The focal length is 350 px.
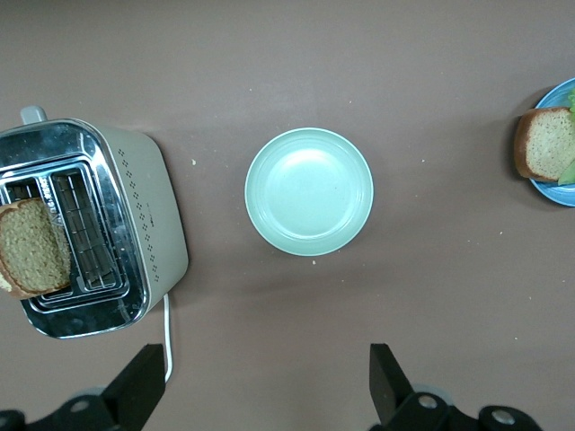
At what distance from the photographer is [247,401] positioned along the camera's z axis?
0.619 metres

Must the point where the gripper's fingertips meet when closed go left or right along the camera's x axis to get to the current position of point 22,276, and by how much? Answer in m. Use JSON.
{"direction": "left", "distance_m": 0.268}

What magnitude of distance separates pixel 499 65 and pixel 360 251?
0.357 m

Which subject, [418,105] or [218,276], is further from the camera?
[218,276]

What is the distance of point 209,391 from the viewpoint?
24.25 inches

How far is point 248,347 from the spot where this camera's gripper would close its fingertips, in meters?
0.471

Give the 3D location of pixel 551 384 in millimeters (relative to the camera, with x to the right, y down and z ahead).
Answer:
(459, 292, 609)

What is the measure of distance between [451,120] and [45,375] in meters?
0.814

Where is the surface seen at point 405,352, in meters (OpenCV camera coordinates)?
(0.200, 0.232, 0.602)

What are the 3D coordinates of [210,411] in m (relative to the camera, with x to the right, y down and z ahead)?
(-0.143, 0.347, 0.623)

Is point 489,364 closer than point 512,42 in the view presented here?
No

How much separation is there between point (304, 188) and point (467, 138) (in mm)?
269

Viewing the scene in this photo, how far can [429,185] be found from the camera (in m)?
0.556

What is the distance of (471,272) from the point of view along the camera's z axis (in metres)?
0.579

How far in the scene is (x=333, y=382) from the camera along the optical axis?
61.2cm

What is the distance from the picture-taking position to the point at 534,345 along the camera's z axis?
59.8cm

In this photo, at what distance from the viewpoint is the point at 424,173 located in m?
0.554

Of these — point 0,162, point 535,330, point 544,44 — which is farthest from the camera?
point 535,330

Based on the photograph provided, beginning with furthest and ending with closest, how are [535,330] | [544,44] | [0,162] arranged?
[535,330] > [544,44] > [0,162]

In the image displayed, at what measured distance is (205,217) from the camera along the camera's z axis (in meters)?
0.567

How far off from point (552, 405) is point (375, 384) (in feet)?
2.277

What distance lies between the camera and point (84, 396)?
0.109 meters

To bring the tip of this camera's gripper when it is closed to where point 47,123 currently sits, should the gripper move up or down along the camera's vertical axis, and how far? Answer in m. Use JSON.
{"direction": "up", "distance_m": 0.165}

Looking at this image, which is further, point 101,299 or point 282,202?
point 282,202

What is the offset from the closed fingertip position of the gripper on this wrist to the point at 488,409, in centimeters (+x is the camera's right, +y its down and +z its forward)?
(6.7, -0.8, -6.6)

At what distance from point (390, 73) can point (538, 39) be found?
8.91 inches

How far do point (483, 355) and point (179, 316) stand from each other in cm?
53.2
